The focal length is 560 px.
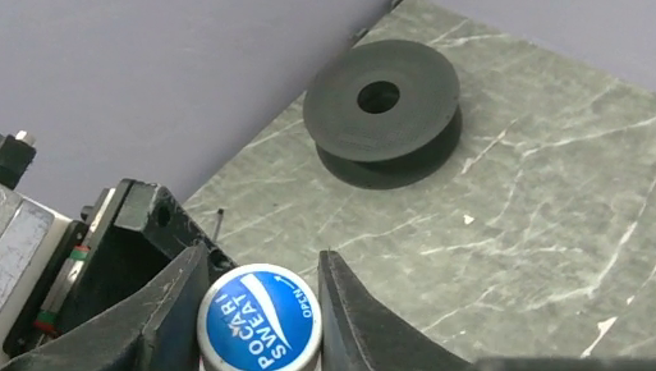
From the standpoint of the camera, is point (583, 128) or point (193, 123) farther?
point (193, 123)

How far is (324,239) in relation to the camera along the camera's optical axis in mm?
699

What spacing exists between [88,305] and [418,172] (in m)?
0.575

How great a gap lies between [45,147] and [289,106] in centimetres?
35.7

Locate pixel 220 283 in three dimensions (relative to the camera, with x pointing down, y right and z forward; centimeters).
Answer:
(2.2, -2.4, 12.2)

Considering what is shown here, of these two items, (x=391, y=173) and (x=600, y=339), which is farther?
(x=391, y=173)

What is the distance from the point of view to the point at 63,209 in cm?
67.4

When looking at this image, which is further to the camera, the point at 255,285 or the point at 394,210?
the point at 394,210

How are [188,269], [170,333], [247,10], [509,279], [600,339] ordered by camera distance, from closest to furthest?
1. [170,333]
2. [188,269]
3. [600,339]
4. [509,279]
5. [247,10]

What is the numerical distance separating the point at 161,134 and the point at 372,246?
1.029 ft

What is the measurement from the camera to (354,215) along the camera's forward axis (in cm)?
70.8

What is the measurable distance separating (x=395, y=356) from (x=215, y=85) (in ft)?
2.337

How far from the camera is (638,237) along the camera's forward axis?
611mm

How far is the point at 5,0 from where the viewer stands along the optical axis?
0.518 m

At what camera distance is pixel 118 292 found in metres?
0.192

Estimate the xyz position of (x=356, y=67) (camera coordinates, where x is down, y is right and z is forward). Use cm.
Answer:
(-15.9, 3.6, 75.3)

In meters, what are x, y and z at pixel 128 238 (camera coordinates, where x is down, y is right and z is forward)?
(0.019, -0.073, 0.196)

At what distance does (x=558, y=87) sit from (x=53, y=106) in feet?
2.039

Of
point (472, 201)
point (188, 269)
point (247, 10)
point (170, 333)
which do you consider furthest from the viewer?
point (247, 10)

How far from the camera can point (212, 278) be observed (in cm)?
21.5

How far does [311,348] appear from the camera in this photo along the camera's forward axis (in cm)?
11.6

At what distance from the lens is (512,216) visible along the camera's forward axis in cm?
65.7

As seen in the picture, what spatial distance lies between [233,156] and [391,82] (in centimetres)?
26.8
